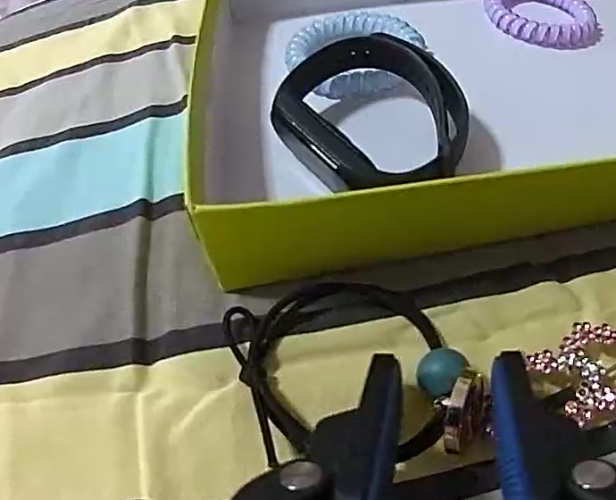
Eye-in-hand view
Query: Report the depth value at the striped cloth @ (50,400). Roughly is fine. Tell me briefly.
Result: Roughly 143 millimetres from the viewpoint.
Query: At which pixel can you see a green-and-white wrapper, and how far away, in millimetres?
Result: I can't spot any green-and-white wrapper.
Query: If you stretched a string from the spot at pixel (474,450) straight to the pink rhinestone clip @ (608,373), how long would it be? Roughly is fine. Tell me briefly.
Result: Best guess: 39 millimetres.
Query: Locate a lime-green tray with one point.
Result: (524,212)
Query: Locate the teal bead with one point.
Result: (439,371)
